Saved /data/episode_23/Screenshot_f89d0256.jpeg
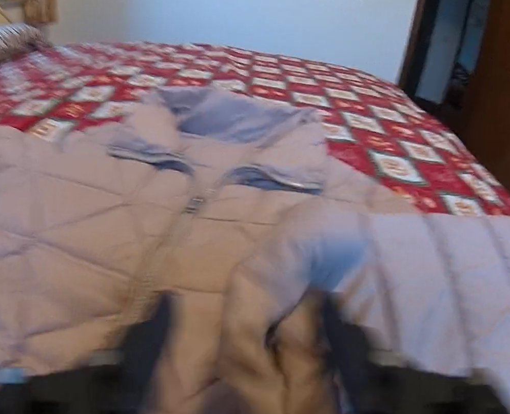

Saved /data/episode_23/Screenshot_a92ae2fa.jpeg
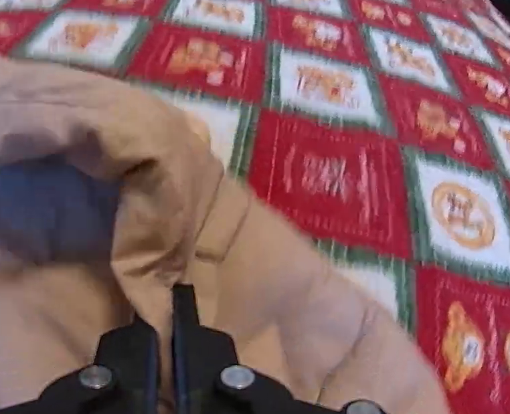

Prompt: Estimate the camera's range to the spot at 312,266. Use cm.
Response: 16.7 cm

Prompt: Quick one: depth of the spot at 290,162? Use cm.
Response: 24.0 cm

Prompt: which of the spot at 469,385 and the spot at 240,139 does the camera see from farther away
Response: the spot at 240,139

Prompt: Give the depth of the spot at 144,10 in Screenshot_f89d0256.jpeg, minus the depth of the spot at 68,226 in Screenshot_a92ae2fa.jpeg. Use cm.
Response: 159.4 cm

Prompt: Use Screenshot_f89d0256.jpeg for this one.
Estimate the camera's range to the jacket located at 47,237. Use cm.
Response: 20.2 cm

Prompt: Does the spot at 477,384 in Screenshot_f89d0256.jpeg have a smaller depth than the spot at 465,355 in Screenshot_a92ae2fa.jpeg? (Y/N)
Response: Y

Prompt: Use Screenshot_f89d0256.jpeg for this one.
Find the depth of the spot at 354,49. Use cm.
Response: 194.7 cm

